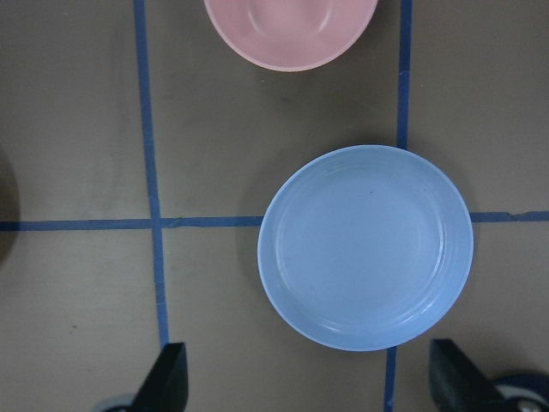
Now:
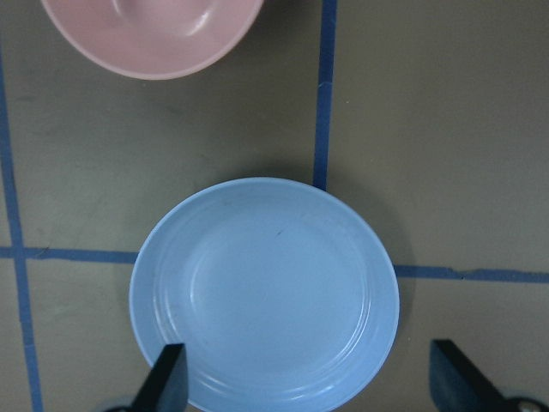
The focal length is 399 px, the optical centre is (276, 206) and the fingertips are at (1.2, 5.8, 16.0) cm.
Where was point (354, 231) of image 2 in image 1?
[433, 185]
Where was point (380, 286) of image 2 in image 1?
[456, 230]
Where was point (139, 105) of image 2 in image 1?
[258, 97]
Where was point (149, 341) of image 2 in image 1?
[272, 287]
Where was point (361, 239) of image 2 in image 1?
[440, 192]
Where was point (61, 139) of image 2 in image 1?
[195, 128]
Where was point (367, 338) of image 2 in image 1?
[445, 274]
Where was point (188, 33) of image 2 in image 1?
[305, 40]
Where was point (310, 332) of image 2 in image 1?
[397, 274]
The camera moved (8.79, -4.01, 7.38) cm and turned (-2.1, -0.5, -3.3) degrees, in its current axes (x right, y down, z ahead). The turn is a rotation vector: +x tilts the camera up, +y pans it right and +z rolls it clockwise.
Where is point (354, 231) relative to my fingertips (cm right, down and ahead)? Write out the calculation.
Match in image 1: (433, 185)
Lens distortion: small
Without the rotation = (433, 185) rotated by (2.1, 0.5, 3.3) degrees = (439, 179)
Shift in x = 439 - 354 = 85 px
Pixels from centre = 439 - 276 = 163 px
Depth = (focal length * move right - pixels from centre * move ahead) / shift = (399 * 8.79 - 163 * 7.38) / 85 = (3507.21 - 1202.94) / 85 = 2304.27 / 85 = 27.1 cm
Right of the camera = (x - centre x) * depth / focal length = (354 - 276) * 27.1 / 399 = 5.3 cm
Down from the camera = (y - centre y) * depth / focal length = (231 - 206) * 27.1 / 399 = 1.7 cm
From the fingertips = (right, down, depth) - fingertips = (5.3, 1.7, 27.1) - (1.2, 5.8, 16.0) = (4.1, -4.1, 11.1) cm
If I closed now, would that point be between the fingertips? no
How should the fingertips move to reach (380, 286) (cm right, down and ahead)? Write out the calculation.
Match in image 1: (456, 230)
Lens distortion: small
Without the rotation = (456, 230) rotated by (2.1, 0.5, 3.3) degrees = (459, 226)
Shift in x = 459 - 380 = 79 px
Pixels from centre = 459 - 276 = 183 px
Depth = (focal length * move right - pixels from centre * move ahead) / shift = (399 * 8.79 - 183 * 7.38) / 79 = (3507.21 - 1350.54) / 79 = 2156.67 / 79 = 27.3 cm
Right of the camera = (x - centre x) * depth / focal length = (380 - 276) * 27.3 / 399 = 7.1 cm
Down from the camera = (y - centre y) * depth / focal length = (286 - 206) * 27.3 / 399 = 5.5 cm
From the fingertips = (right, down, depth) - fingertips = (7.1, 5.5, 27.3) - (1.2, 5.8, 16.0) = (5.9, -0.3, 11.3) cm
If I closed now, would that point be between the fingertips? no
